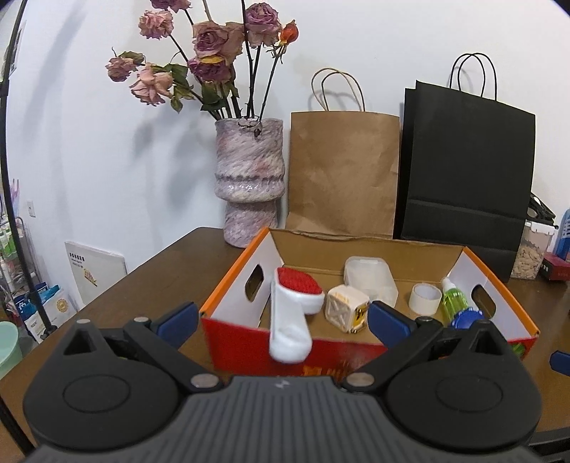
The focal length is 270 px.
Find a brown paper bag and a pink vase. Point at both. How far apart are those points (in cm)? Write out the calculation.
Brown paper bag: at (343, 158), depth: about 45.6 cm
Pink vase: at (250, 172), depth: about 44.4 cm
Gap across the image: about 16.7 cm
Depth gap = 45.6 - 44.4 = 1.2 cm
Total distance = sqrt(gap across the image^2 + depth gap^2) = sqrt(16.7^2 + 1.2^2) = 16.7 cm
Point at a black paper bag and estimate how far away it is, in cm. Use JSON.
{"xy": [467, 148], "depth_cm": 34.7}
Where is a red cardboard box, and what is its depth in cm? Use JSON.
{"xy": [236, 311], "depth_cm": 26.3}
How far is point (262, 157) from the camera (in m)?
0.44
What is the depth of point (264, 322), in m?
0.31
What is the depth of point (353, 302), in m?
0.28
